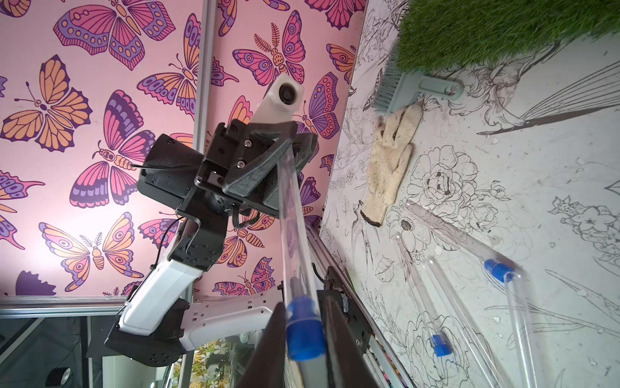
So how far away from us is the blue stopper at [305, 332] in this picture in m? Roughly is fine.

around 0.08 metres

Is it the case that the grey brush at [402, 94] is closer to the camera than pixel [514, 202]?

no

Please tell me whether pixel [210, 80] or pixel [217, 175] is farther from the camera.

pixel [210, 80]

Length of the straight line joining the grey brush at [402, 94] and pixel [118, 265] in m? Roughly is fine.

around 0.88 metres

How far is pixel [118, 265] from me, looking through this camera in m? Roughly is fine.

around 0.67 metres

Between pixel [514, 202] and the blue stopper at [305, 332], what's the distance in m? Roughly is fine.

around 0.26 metres

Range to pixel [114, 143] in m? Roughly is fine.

around 0.58 metres

